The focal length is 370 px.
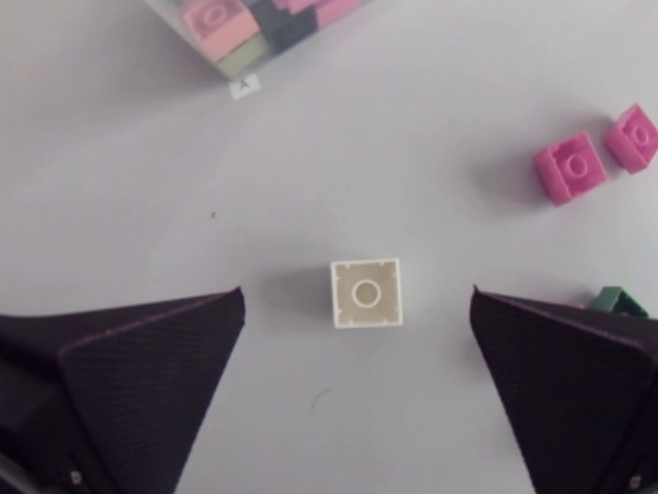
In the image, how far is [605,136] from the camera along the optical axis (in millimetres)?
175

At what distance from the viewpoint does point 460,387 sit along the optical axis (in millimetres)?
184

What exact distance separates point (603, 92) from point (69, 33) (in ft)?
1.463

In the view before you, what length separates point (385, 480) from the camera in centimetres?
18.5

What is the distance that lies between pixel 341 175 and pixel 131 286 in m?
0.148

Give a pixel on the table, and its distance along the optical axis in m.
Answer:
[95, 183], 0.218 m

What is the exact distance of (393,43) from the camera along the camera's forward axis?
20.0 cm

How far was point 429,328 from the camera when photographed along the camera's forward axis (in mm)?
188

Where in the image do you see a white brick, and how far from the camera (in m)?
(367, 292), 0.191 m

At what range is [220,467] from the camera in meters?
0.196

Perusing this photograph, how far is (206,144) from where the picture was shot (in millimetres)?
209

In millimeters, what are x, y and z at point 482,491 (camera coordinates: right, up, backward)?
(89, -154, -177)

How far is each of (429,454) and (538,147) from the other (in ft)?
0.622

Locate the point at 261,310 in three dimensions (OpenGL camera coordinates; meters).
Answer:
(-0.037, -0.035, -0.199)

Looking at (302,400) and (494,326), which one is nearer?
(494,326)

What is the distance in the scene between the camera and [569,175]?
0.540 ft

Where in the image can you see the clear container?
(277, 17)

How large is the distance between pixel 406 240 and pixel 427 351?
61 mm

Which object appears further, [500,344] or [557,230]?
[557,230]

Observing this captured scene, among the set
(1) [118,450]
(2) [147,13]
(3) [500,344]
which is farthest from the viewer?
(2) [147,13]
